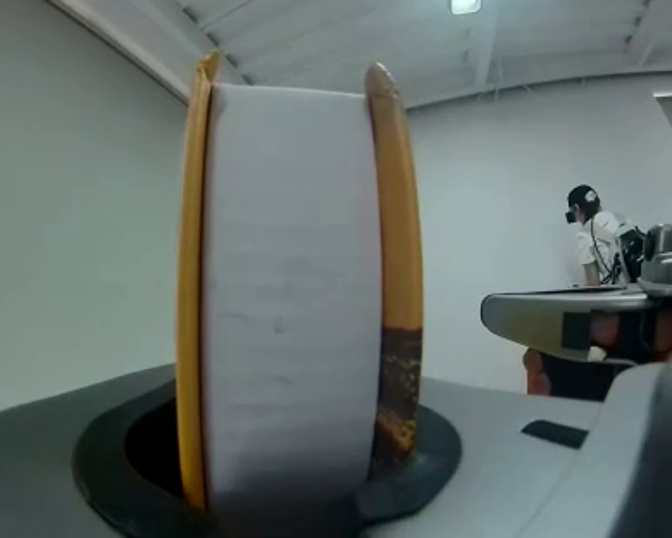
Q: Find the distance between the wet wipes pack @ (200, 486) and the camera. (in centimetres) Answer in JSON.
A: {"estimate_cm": null}
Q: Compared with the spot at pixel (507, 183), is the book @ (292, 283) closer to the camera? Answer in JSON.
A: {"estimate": true}
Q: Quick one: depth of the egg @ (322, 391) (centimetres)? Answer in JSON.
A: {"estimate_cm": null}
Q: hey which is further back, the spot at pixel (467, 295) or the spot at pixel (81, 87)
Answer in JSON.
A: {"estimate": "spot at pixel (467, 295)"}
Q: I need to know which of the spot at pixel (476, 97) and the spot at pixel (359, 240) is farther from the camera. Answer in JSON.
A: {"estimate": "spot at pixel (476, 97)"}
